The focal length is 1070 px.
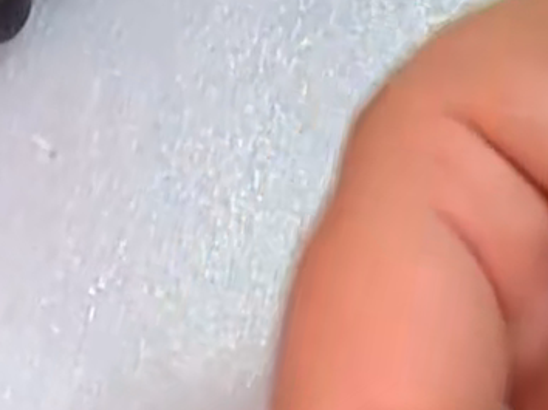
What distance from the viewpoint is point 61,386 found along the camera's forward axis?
18.0cm

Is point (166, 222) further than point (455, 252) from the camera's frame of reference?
Yes

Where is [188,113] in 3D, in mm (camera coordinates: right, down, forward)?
(-16, -17, 201)

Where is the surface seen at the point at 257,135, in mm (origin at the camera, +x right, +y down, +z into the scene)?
(-3, -13, 200)

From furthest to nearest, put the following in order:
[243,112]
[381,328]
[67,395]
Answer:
[243,112] > [67,395] > [381,328]

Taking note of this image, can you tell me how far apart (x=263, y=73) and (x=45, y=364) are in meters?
0.068

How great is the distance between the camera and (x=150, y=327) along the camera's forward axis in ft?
0.606

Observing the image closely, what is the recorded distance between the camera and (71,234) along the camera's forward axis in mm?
193

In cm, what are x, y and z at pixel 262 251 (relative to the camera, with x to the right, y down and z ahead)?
(-0.2, 0.8, 19.0)

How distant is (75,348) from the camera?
0.601ft

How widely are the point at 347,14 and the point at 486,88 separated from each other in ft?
0.338

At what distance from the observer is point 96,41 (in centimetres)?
20.8

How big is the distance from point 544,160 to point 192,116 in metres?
0.103

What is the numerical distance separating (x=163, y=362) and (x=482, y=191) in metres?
0.089

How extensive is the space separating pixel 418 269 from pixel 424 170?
1.1 cm

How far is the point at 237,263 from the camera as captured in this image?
18.9 cm

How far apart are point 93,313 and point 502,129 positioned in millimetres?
98

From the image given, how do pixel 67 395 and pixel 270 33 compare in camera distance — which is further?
pixel 270 33

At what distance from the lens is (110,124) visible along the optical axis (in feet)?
0.660

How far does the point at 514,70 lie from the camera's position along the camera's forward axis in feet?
0.365

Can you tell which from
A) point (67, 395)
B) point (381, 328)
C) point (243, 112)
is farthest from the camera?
point (243, 112)

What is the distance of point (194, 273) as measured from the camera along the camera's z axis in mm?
189

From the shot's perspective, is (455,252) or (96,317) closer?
(455,252)
